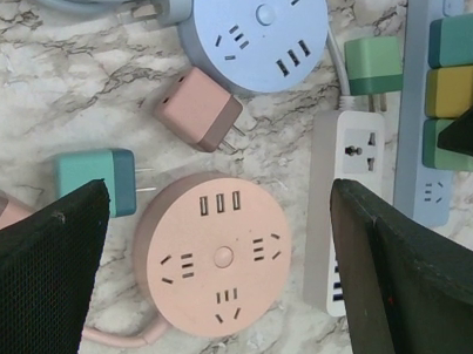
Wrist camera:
<question>Which item is narrower across in real life, the plug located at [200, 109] or the pink round power strip located at [213, 235]?
(a) the pink round power strip
(b) the plug</question>
<answer>(b)</answer>
<question>Judging by the image, which way, down or up, should the plug go to reach the blue power strip located at [424, 184]?
(a) down
(b) up</question>
<answer>(a)</answer>
<question>To get the plug onto the pink round power strip located at [213, 235], is the required image direction down or up?
(a) down
(b) up</question>
<answer>(a)</answer>
<question>left or right: which way does the pink round power strip located at [213, 235] go to reach the blue power strip located at [424, 184]?
(a) left
(b) right</question>
<answer>(b)</answer>
<question>Which horizontal direction does the blue power strip located at [424, 184] take toward the plug in this image, right or left?
(a) right
(b) left</question>
<answer>(b)</answer>
